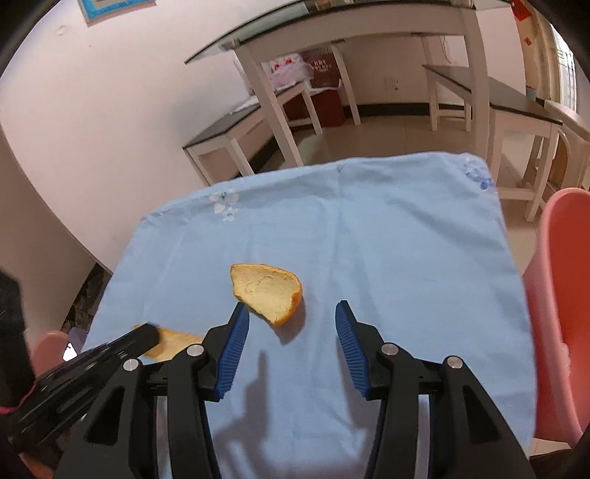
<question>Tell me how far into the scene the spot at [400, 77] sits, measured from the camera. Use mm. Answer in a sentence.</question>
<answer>Measured from the camera, the spot at [400, 77] is 1134 millimeters away.</answer>
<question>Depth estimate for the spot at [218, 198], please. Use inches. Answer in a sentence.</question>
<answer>From the viewpoint of this photo, the spot at [218, 198] is 11.1 inches away.</answer>
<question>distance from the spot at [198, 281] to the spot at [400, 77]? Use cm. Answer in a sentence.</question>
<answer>From the spot at [198, 281] to the spot at [400, 77] it is 178.6 centimeters.</answer>
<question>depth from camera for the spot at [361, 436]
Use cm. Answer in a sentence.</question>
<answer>The spot at [361, 436] appears at a camera distance of 9.0 centimeters.</answer>
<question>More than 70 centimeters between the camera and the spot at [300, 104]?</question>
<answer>yep</answer>
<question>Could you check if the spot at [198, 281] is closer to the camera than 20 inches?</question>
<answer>yep</answer>
